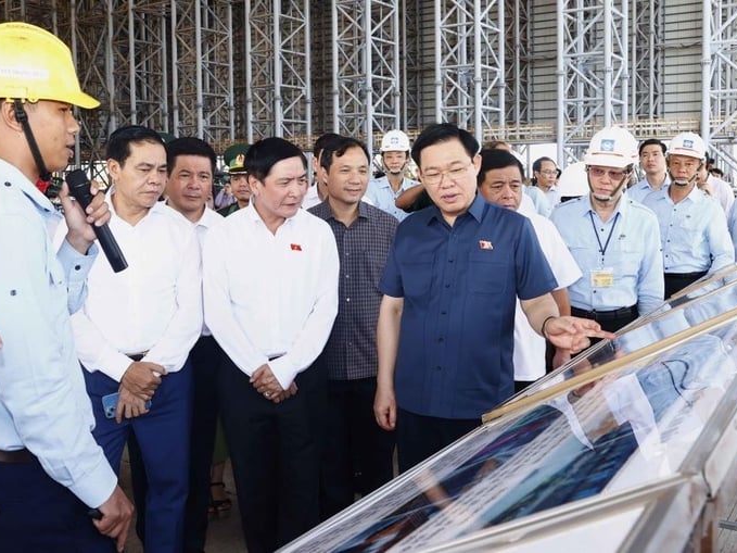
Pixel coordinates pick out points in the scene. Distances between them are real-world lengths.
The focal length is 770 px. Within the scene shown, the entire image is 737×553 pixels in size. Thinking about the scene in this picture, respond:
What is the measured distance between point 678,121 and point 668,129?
48cm

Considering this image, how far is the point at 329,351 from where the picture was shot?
3.55m

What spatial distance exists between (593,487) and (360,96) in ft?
66.5

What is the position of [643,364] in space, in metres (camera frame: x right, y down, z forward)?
(0.64, 0.21, 1.78)

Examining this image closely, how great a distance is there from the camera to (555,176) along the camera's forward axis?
10.1m

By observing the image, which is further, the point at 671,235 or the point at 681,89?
the point at 681,89

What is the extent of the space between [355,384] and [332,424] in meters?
0.23

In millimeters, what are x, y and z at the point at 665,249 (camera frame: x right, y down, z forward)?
(1975, -180, 5075)

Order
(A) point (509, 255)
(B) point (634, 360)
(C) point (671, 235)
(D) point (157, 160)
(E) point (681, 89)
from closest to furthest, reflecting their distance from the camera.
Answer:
(B) point (634, 360)
(A) point (509, 255)
(D) point (157, 160)
(C) point (671, 235)
(E) point (681, 89)

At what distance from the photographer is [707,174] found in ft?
23.0

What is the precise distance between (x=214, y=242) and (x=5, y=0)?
2333 cm

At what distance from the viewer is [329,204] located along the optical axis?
12.0 ft

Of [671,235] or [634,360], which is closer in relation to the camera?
[634,360]

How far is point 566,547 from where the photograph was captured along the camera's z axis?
954 millimetres

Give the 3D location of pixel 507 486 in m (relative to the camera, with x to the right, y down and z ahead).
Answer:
(0.23, 0.34, 1.25)

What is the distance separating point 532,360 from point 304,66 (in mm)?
20619

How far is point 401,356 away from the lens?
107 inches

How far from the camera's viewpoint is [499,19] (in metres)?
18.6

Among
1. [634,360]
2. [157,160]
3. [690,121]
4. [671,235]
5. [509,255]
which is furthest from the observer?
[690,121]

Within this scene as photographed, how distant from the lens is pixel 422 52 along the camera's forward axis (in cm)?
2649

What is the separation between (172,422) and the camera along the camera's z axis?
2.94 meters

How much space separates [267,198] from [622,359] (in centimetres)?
166
